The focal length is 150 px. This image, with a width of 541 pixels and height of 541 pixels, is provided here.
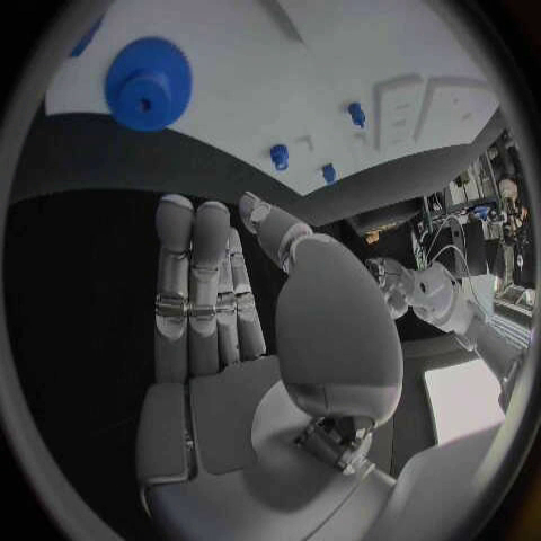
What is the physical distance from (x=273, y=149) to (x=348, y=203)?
0.38 meters

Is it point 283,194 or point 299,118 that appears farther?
point 283,194

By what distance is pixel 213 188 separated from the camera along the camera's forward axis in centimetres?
22.6

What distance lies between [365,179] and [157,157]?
0.38 meters

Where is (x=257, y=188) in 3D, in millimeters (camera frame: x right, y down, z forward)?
(-15, -118, 261)

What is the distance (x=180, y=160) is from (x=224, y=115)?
0.07m

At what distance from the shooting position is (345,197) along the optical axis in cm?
38.1

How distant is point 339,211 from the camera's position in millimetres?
506

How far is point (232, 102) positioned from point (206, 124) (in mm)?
30

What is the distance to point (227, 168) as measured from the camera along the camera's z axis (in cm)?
18.6

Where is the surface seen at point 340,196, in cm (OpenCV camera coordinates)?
(20.4, -16.0, 36.8)

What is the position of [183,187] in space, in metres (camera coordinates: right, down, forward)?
(-0.125, -0.099, 0.197)

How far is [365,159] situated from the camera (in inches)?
7.64

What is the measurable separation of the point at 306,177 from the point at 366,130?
121 millimetres

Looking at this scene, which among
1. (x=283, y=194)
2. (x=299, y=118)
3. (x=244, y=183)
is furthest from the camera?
(x=283, y=194)

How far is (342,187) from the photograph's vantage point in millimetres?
313

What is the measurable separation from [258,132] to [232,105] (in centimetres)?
4.1

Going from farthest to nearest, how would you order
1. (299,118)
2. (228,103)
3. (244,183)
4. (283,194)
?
(283,194), (244,183), (299,118), (228,103)

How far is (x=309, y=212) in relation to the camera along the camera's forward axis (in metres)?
0.47

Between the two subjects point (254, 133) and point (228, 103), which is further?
point (254, 133)

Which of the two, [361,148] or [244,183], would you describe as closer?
[361,148]

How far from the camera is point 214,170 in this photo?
7.19 inches

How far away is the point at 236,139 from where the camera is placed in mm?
135
